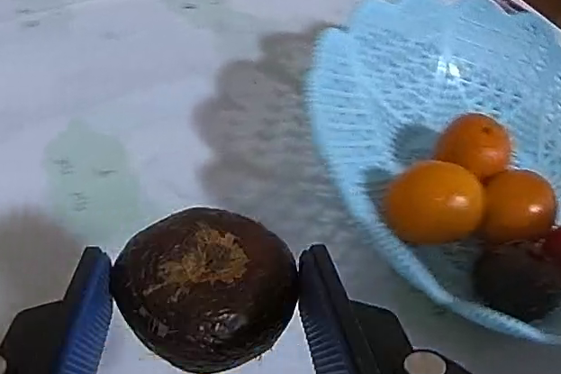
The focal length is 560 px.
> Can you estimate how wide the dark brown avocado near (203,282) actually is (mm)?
~38mm
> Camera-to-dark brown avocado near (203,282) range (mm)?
~109mm
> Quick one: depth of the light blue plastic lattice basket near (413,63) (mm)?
~295mm
